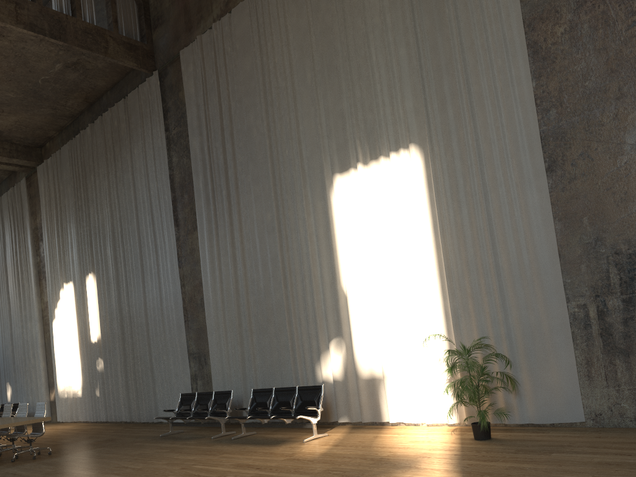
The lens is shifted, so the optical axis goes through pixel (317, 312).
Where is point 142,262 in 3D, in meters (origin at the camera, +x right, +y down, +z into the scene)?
(-4.54, -1.29, 14.13)

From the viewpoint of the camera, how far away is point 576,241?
7.13 metres

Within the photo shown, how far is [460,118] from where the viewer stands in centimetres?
799

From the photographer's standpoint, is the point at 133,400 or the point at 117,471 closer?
the point at 117,471

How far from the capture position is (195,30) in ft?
41.3

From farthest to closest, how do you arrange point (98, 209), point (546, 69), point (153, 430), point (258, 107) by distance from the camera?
point (98, 209) → point (153, 430) → point (258, 107) → point (546, 69)

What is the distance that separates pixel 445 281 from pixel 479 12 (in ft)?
12.6

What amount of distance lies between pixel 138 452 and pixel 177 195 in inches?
254

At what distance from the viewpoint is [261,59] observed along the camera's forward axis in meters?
10.9

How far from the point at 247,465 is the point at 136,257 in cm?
880

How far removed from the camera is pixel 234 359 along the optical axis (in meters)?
11.7

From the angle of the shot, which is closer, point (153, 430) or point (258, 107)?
point (258, 107)

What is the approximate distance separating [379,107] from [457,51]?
4.91ft

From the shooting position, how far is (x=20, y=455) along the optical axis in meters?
11.0

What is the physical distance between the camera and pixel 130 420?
579 inches

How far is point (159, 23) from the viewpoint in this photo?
44.5 feet

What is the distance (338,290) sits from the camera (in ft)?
31.6

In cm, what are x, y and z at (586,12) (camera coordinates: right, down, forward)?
(343, -384, 698)

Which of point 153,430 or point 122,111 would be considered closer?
point 153,430

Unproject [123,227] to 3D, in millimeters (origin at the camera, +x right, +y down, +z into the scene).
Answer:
(-5219, -2277, 14676)

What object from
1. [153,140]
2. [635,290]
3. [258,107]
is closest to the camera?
[635,290]

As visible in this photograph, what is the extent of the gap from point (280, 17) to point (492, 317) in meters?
7.13

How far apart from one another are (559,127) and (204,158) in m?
7.71
